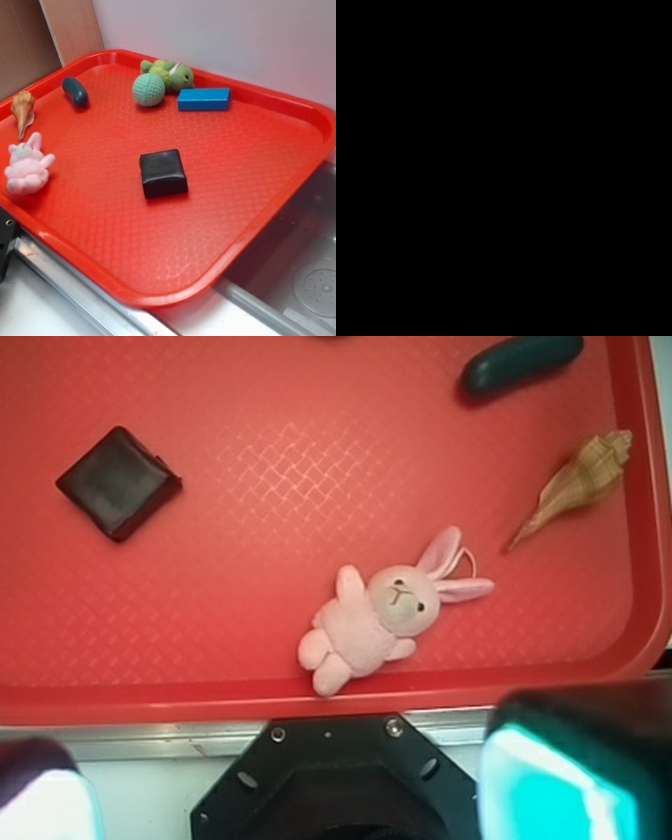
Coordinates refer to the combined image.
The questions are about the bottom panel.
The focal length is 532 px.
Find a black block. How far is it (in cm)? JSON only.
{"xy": [117, 481], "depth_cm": 26.0}
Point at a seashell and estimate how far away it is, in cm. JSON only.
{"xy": [574, 484], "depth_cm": 26.2}
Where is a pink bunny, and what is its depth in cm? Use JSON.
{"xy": [382, 614], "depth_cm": 24.9}
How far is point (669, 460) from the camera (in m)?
0.297
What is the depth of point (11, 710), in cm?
26.2
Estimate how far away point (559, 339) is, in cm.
27.2
